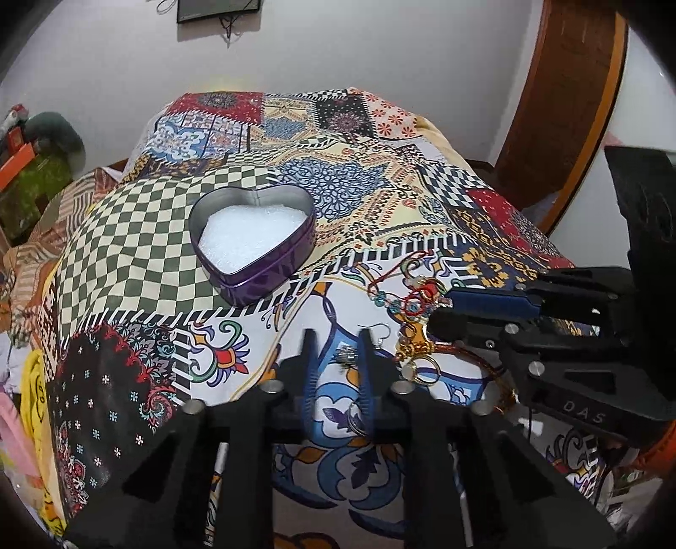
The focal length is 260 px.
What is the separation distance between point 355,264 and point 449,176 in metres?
0.264

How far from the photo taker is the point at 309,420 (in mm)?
72

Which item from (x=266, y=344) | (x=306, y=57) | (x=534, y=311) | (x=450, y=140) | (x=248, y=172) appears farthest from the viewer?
(x=450, y=140)

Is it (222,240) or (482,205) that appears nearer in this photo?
(222,240)

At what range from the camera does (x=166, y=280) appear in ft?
0.560

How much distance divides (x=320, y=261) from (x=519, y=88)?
227.8 centimetres

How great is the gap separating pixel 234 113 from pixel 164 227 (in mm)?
449

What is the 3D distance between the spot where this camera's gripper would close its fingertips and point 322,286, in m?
0.038

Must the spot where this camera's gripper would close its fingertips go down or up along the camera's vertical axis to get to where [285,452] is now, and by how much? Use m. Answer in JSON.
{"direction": "down", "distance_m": 0.039}

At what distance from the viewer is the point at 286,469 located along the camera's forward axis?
0.080m

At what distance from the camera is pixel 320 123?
590mm

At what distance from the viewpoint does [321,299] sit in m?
0.149

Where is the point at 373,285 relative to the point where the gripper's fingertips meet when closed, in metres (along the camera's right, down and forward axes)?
(0.021, -0.027, 0.026)

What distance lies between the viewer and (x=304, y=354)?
99 millimetres

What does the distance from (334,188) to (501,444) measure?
10.03 inches

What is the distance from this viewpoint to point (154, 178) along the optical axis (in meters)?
0.236

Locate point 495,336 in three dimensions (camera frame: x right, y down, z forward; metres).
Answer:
(0.073, 0.030, 0.103)

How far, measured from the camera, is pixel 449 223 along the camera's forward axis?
0.764 feet

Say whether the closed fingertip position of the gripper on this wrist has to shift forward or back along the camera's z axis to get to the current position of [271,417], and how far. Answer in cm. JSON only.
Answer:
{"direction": "back", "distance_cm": 6.1}

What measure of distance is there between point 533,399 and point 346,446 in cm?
7.8

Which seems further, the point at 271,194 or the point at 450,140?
the point at 450,140

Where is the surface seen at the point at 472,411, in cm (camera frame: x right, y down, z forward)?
(4.1, 4.3, 6.4)

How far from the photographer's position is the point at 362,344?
0.117 m

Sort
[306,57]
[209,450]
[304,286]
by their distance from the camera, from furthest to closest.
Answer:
[306,57] > [304,286] > [209,450]

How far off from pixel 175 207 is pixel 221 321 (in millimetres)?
138

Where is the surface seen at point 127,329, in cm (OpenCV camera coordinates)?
(-13.9, 3.8, 12.6)
